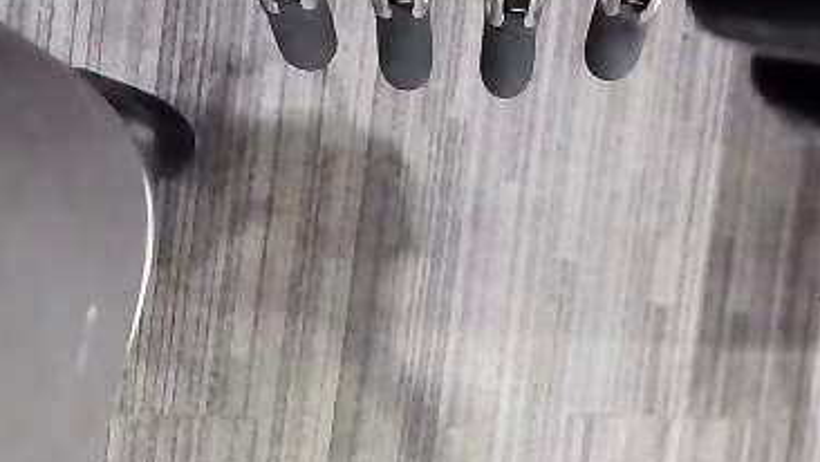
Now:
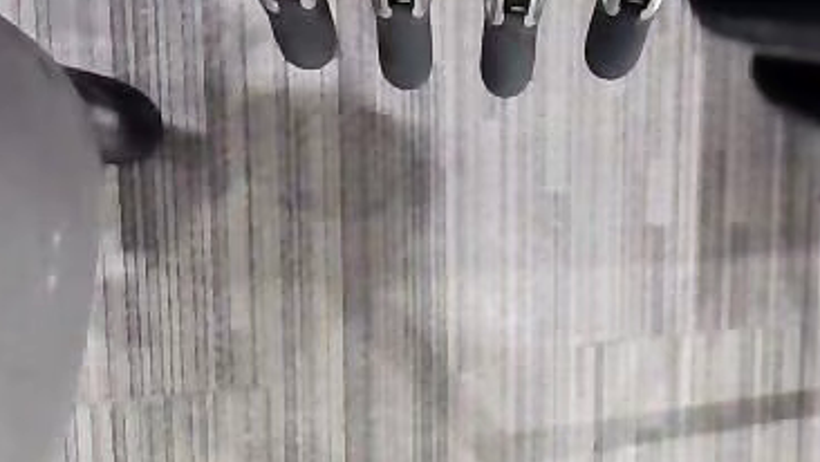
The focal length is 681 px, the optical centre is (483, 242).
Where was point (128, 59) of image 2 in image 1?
[172, 80]
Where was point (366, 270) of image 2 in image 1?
[370, 313]
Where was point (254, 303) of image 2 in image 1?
[256, 333]
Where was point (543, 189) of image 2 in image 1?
[553, 255]
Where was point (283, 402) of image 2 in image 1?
[269, 436]
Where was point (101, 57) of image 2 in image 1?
[146, 74]
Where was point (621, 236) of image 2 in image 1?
[624, 311]
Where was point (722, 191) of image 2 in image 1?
[727, 279]
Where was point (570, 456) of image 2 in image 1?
out of view
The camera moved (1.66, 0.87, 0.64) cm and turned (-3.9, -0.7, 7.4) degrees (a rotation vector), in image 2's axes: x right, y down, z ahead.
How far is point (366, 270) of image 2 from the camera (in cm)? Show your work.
Same point in image 1: (370, 313)
Lens distortion: small
Without the rotation = (370, 313) rotated by (3.9, 0.7, -7.4) degrees = (386, 280)
Parallax in x = 386 - 366 = 20 px
Pixels from centre = 386 - 483 = -97 px
Depth = (focal length * move right - pixels from centre * move ahead) / parallax = (681 * 1.66 - (-97) * 0.64) / 20 = (1130.46 - (-62.08)) / 20 = 1192.54 / 20 = 59.6 cm
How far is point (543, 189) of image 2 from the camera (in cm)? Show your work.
Same point in image 1: (553, 255)
Lens distortion: small
Without the rotation = (553, 255) rotated by (3.9, 0.7, -7.4) degrees = (560, 199)
Parallax in x = 560 - 543 = 17 px
Pixels from centre = 560 - 483 = 77 px
Depth = (focal length * move right - pixels from centre * move ahead) / parallax = (681 * 1.66 - 77 * 0.64) / 17 = (1130.46 - 49.28) / 17 = 1081.18 / 17 = 63.6 cm
